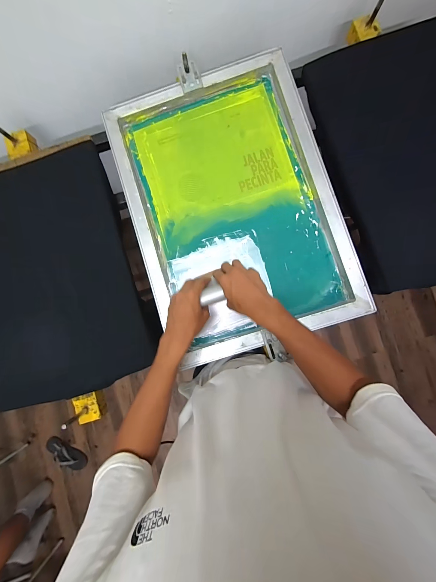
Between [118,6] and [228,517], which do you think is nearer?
[228,517]

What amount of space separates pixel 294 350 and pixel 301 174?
0.426 m

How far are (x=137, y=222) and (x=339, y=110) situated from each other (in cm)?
56.3

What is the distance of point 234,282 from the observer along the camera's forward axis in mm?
399

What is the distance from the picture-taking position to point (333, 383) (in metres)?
0.346

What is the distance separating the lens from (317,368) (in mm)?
356

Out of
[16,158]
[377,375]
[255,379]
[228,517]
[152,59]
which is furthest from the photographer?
[377,375]

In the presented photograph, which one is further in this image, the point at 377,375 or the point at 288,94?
the point at 377,375

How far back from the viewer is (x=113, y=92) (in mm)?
776

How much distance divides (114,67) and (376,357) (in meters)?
1.792

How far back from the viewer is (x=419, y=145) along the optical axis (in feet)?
1.379

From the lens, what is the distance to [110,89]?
0.770 metres

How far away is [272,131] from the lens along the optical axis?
55.9cm

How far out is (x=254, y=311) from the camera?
376 mm

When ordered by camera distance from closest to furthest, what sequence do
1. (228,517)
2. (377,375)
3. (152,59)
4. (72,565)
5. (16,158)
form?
(228,517) < (72,565) < (16,158) < (152,59) < (377,375)

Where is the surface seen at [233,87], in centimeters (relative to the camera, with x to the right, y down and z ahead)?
(3.8, -51.3, 57.1)

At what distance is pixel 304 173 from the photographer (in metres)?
0.547

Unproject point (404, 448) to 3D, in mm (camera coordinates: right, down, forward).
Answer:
(201, 169, 244)

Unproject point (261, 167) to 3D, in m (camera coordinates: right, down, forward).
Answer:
(0.106, -0.303, 0.556)

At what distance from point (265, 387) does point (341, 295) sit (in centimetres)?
30.7

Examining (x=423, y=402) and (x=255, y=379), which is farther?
(x=423, y=402)

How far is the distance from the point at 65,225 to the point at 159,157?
28.6cm

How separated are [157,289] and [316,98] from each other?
643mm
